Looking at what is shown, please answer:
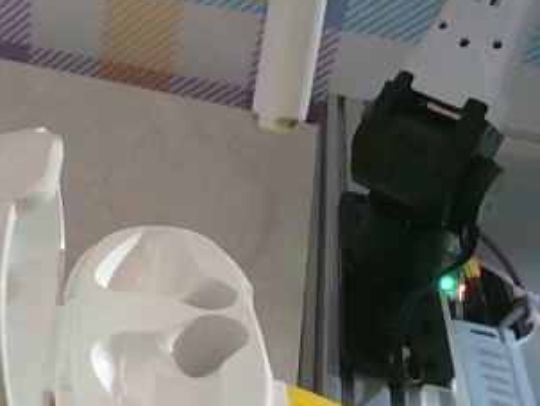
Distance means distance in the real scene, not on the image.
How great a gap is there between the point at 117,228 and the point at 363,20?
0.385m

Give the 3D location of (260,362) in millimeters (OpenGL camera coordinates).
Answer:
(-1, -16, -71)

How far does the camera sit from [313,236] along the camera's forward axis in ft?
1.866

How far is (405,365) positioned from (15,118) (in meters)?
0.400

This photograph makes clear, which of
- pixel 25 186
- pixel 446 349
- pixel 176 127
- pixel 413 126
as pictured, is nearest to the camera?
pixel 25 186

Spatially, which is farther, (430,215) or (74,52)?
(74,52)

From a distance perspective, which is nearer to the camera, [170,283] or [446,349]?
[170,283]

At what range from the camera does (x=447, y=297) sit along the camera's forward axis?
548 mm

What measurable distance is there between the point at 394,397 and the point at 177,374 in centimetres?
40.2

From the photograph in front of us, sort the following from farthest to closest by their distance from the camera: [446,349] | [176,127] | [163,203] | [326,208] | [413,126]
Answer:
1. [176,127]
2. [326,208]
3. [163,203]
4. [446,349]
5. [413,126]

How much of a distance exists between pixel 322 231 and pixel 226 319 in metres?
0.508

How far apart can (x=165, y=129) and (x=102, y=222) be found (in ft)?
0.543

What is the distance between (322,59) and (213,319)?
2.416 feet

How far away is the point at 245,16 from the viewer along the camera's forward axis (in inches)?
30.19

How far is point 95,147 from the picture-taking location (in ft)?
2.013

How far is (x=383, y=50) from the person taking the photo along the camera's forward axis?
779 millimetres

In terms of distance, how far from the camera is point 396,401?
0.446 m

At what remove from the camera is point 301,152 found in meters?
0.679

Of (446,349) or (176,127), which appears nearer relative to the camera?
(446,349)

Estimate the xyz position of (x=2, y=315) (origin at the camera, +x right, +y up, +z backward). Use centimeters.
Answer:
(-2.1, -0.9, -5.5)

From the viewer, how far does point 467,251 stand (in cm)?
51.1

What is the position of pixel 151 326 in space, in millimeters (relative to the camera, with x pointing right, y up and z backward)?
(-12, -12, -70)

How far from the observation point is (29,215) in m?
0.069
